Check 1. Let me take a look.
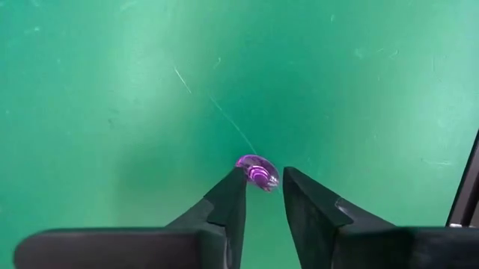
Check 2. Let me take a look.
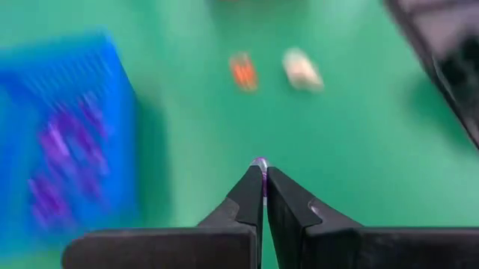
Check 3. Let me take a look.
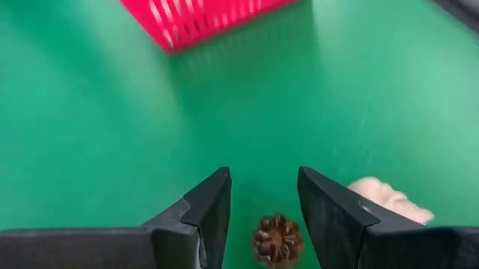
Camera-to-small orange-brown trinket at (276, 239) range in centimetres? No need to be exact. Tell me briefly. Roughly 11 centimetres from the viewpoint.
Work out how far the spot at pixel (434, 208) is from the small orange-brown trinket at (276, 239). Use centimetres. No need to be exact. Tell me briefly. Roughly 7 centimetres.
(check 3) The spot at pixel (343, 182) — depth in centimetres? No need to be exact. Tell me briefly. Maybe 12 centimetres.
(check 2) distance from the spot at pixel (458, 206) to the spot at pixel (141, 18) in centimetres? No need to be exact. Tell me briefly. About 35 centimetres.
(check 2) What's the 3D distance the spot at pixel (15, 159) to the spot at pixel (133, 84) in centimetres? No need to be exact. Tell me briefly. Straight line: 11 centimetres.
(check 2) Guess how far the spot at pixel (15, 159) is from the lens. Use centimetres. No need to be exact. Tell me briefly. It's roughly 20 centimetres from the lens.
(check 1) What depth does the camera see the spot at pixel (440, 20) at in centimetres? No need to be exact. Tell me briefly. About 12 centimetres.
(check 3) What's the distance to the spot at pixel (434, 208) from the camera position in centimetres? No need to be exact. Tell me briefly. Close to 11 centimetres.
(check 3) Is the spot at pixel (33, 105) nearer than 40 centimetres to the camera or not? Yes.
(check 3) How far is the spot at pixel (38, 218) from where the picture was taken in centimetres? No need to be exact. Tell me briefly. About 13 centimetres from the camera.
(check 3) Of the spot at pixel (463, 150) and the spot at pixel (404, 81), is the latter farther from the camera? Yes.
